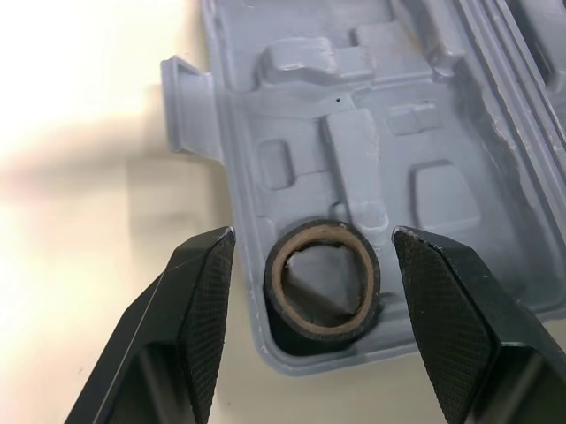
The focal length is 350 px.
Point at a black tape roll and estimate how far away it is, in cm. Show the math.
Position in the image: (297, 336)
Edges: (312, 221), (333, 350)
Size in the image = √((333 - 312)² + (350 - 221)²) = 131 px
Real size ≈ 4.6 cm
Depth = focal length × real size / size in the image = 350 × 4.6 / 131 = 12.3 cm
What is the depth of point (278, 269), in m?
0.13
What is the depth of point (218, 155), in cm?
13.1
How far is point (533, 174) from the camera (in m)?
0.14
